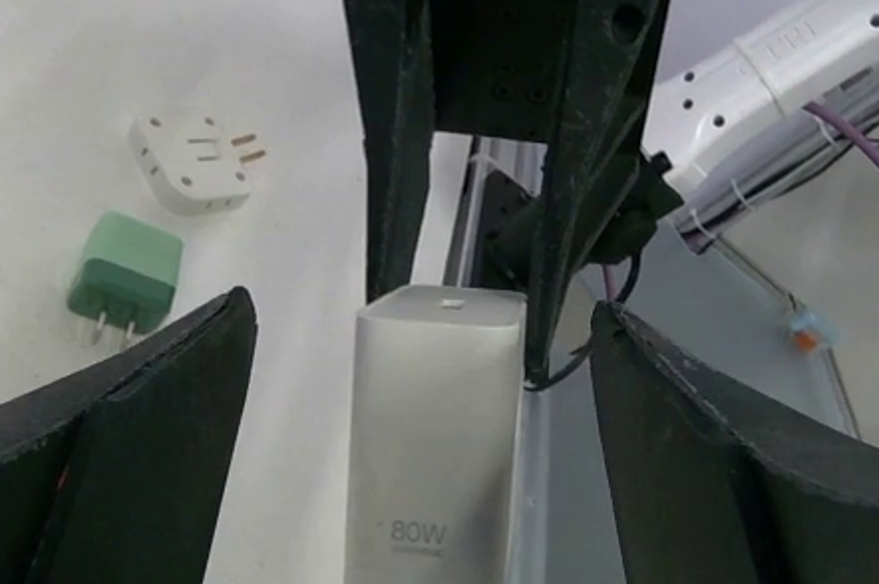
### Relative to the gripper, is the white plug at (189,157) on the left? (yes/no)
yes

### Please estimate how far the white plug at (189,157) lies ahead of the gripper tips along its pointing axis. Answer in centimeters. Just the number.
21.5

